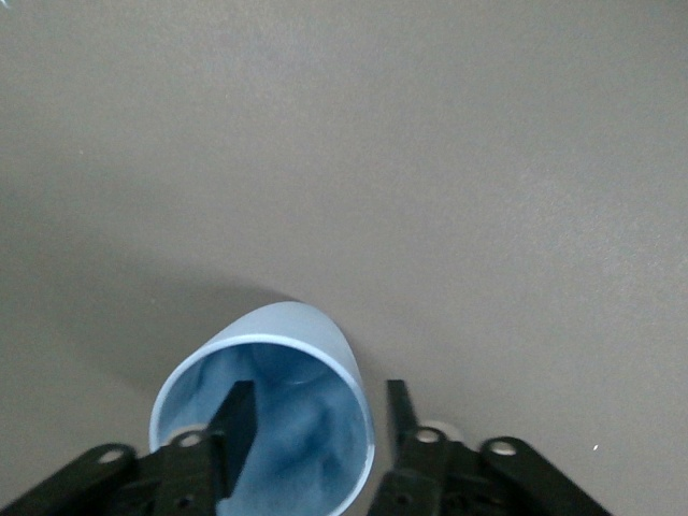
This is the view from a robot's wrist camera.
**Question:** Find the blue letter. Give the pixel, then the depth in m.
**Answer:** not found

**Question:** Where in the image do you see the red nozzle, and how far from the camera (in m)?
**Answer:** not in frame

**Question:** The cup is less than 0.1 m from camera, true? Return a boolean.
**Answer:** false

